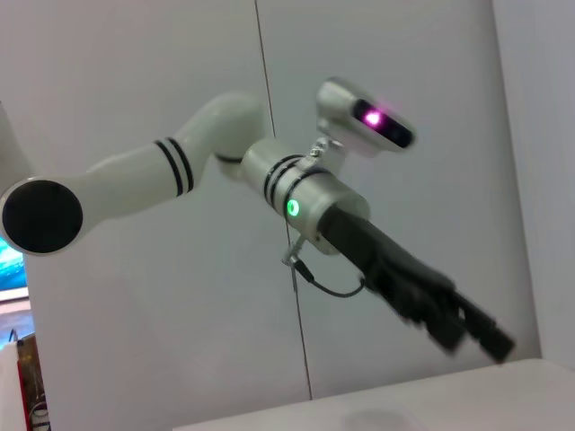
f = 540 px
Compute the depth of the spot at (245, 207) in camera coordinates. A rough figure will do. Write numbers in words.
Eighty-one centimetres
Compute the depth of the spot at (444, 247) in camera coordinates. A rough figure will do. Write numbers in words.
Eighty-five centimetres
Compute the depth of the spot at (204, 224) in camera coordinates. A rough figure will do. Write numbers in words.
Eighty centimetres
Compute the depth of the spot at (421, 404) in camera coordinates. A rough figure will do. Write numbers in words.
Seventy-six centimetres
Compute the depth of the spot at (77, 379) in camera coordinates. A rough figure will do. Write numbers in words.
Seventy-nine centimetres
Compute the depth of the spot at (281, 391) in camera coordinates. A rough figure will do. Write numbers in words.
Eighty-three centimetres
